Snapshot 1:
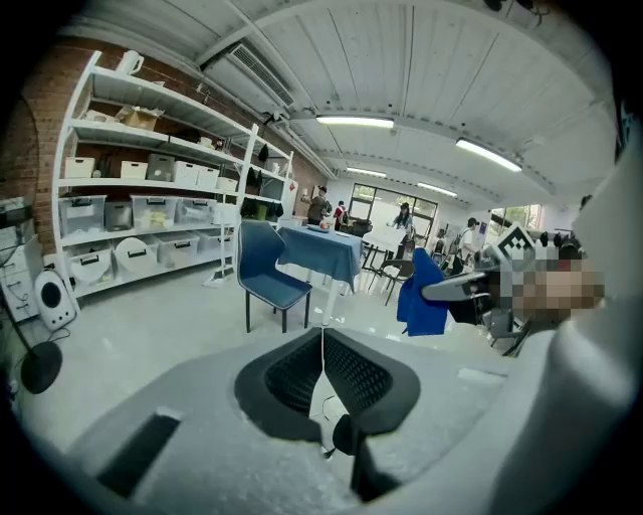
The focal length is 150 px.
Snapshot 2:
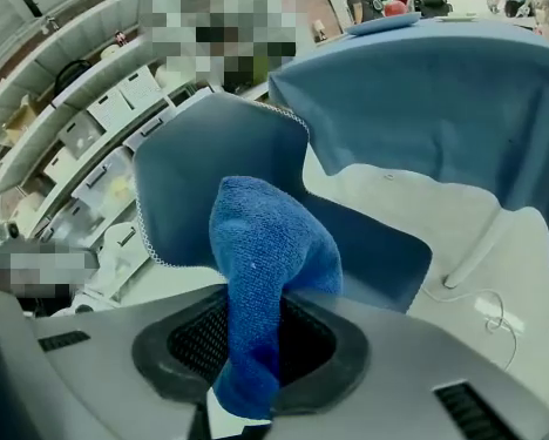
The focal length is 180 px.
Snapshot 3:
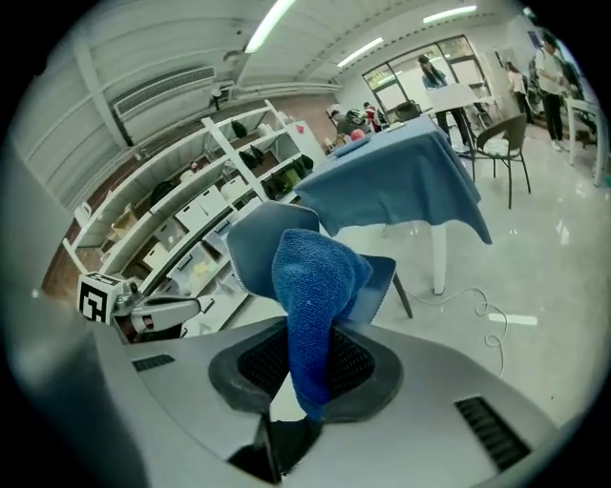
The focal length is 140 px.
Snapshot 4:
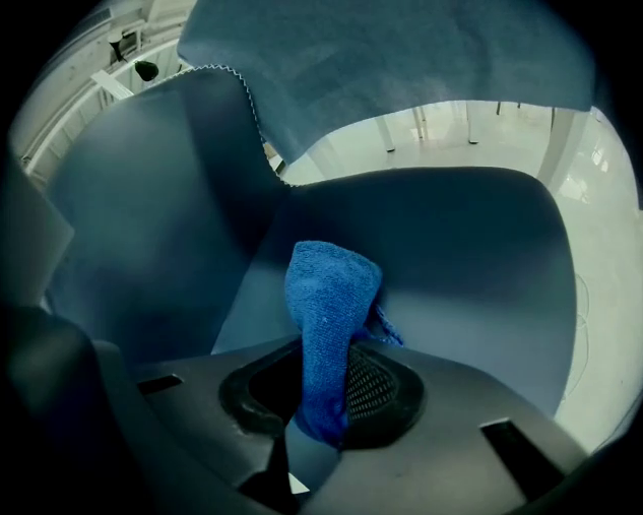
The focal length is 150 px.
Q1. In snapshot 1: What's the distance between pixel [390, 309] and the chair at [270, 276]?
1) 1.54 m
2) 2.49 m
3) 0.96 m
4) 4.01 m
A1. 1

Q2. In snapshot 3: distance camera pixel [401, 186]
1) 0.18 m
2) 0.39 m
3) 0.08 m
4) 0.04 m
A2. 2

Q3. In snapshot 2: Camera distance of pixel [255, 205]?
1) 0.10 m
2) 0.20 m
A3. 1

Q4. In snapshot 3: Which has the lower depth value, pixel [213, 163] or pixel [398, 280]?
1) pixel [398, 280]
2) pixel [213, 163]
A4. 1

